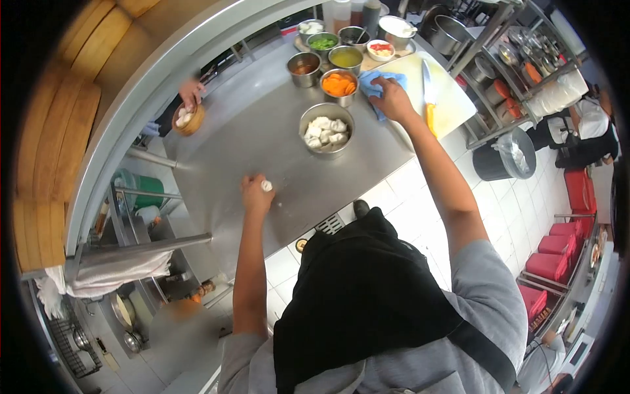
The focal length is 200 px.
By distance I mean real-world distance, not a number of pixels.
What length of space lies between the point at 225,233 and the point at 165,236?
2.912 feet

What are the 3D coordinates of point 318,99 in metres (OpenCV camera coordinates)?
(-0.004, -0.396, 0.661)

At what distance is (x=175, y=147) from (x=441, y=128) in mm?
999

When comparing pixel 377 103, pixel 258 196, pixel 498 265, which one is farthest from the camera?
pixel 258 196

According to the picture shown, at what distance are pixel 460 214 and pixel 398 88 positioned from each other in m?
0.312

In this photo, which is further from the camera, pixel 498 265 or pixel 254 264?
pixel 254 264

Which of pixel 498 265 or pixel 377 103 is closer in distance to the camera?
pixel 498 265

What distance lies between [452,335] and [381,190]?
4.238ft

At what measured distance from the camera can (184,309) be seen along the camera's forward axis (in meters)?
0.927

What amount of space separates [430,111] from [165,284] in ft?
5.810

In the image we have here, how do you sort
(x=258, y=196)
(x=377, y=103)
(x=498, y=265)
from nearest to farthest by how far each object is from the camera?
(x=498, y=265)
(x=377, y=103)
(x=258, y=196)

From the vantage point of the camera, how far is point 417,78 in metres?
0.555

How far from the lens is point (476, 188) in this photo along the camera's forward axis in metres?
1.289

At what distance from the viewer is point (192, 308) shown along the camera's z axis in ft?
3.057

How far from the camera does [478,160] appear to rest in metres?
1.286

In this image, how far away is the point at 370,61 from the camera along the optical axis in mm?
594

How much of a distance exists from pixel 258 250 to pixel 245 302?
14.2 cm

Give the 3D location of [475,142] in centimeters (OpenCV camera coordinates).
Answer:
(122.2, -50.7, 115.3)

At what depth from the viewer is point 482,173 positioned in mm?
1281

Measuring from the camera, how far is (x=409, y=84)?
1.822ft

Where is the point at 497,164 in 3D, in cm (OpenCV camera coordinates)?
(164.0, -39.6, 126.4)

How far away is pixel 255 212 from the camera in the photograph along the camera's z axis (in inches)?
19.81

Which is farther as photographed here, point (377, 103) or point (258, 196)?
point (258, 196)
